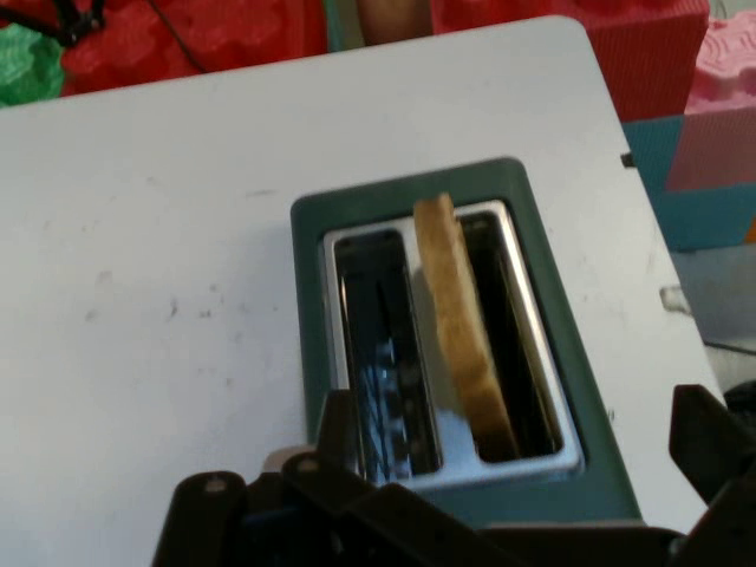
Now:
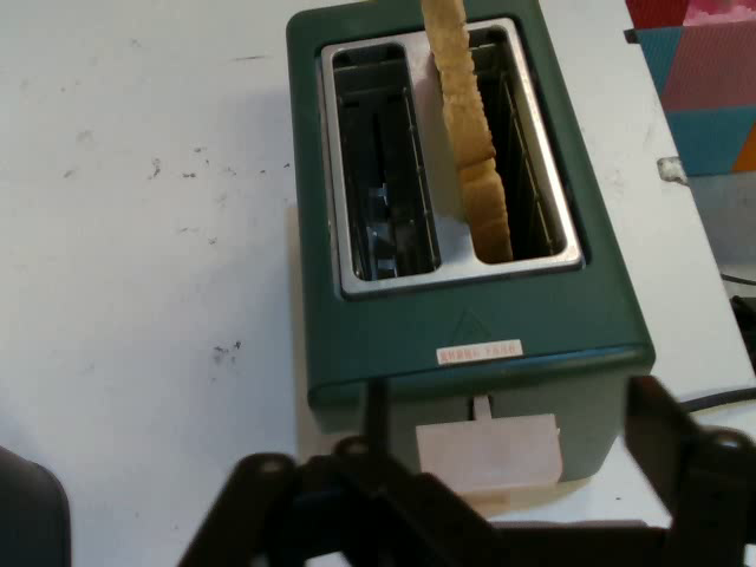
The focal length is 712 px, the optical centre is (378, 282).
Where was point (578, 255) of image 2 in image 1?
[577, 457]
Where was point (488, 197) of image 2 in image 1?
[485, 400]
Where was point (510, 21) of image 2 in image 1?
[500, 203]
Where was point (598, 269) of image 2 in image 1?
[597, 471]
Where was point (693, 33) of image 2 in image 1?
[695, 120]
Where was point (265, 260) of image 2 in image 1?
[278, 402]
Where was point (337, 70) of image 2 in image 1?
[338, 254]
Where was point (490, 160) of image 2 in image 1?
[486, 368]
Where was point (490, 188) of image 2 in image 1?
[487, 392]
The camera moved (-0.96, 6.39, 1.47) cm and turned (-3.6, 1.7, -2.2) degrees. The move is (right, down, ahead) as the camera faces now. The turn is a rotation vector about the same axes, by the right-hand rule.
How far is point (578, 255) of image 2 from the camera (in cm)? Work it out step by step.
In image 1: (577, 457)
Lens distortion: small
With the camera's turn undone = (577, 457) rotated by (3.6, -1.7, 2.2) degrees = (546, 416)
Disparity in y = 416 − 255 = 161 px
Pixels from centre = 416 − 282 = 134 px
Depth = (focal length × move down − pixels from centre × move ahead) / disparity = (712 × 6.39 − 134 × 1.47) / 161 = (4549.68 − 196.98) / 161 = 4352.7 / 161 = 27.0 cm
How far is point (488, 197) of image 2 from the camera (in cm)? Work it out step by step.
In image 1: (485, 400)
Lens distortion: small
With the camera's turn undone = (485, 400) rotated by (3.6, -1.7, 2.2) degrees = (459, 358)
Disparity in y = 358 − 197 = 161 px
Pixels from centre = 358 − 282 = 76 px
Depth = (focal length × move down − pixels from centre × move ahead) / disparity = (712 × 6.39 − 76 × 1.47) / 161 = (4549.68 − 111.72) / 161 = 4437.96 / 161 = 27.6 cm
